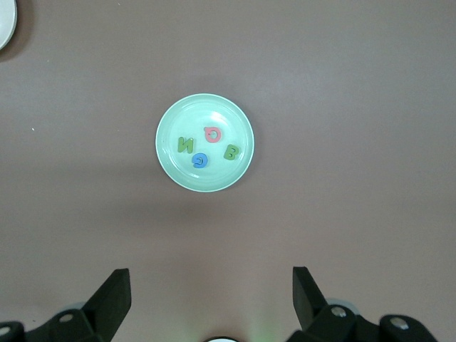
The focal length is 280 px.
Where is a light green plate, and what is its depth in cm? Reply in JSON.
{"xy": [204, 142], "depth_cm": 57.4}
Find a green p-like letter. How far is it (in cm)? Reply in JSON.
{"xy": [184, 145], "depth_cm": 57.5}
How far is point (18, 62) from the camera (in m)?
0.554
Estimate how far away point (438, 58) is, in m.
0.541
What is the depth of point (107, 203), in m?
0.606
